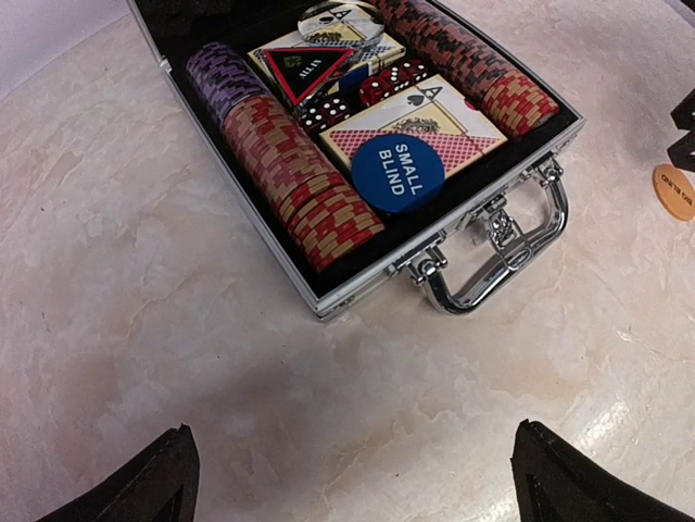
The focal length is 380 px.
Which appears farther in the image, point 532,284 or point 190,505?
point 532,284

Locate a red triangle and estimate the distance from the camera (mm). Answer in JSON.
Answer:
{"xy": [305, 67], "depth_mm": 214}

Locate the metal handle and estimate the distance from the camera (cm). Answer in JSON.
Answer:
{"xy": [500, 256], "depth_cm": 18.9}

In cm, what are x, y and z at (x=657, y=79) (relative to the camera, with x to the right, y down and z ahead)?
(31.0, -18.2, 26.6)

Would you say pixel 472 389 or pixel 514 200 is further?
pixel 514 200

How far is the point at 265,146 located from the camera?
0.184m

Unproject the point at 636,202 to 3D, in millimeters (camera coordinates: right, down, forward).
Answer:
(205, -42, 217)

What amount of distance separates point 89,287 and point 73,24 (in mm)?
337

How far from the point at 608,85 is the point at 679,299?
192 mm

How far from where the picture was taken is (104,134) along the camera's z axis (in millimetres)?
250

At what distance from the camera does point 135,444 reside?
0.569ft

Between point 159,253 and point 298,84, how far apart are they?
0.429ft

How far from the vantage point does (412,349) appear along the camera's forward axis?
190mm

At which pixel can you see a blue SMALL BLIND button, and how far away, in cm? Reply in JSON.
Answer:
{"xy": [399, 173], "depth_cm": 19.2}

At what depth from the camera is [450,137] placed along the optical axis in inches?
8.01

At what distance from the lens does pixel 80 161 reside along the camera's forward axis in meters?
0.242

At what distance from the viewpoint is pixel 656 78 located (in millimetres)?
266

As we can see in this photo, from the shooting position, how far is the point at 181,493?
0.083 meters

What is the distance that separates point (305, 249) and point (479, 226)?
10.2cm

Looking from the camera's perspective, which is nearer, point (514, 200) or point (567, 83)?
point (514, 200)
